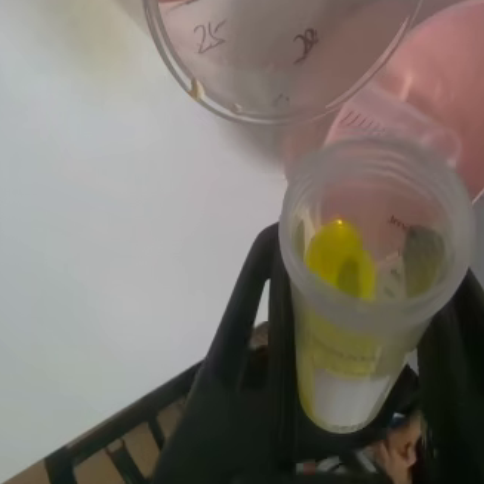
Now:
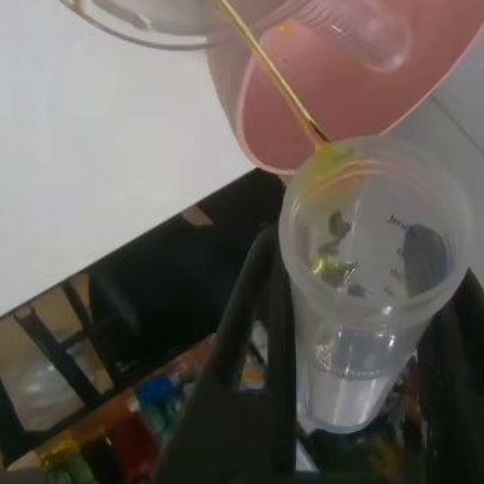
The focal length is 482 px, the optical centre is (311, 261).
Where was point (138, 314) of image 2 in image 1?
hidden
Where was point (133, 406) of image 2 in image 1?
out of view
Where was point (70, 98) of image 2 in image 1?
[172, 213]
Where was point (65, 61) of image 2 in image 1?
[170, 182]
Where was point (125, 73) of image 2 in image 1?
[216, 192]
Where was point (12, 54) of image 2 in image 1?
[131, 178]
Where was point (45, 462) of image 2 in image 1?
out of view
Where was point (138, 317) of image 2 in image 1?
hidden
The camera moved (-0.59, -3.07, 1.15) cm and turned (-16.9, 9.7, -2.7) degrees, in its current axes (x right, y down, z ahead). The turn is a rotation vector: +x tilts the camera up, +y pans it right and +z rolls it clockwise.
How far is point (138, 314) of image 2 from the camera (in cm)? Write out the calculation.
Match in image 1: hidden, so can't triangulate
Estimated depth ≈ 88.5 cm
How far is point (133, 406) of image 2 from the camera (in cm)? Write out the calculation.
Match in image 1: out of view, so can't triangulate
Estimated depth ≈ 87.3 cm
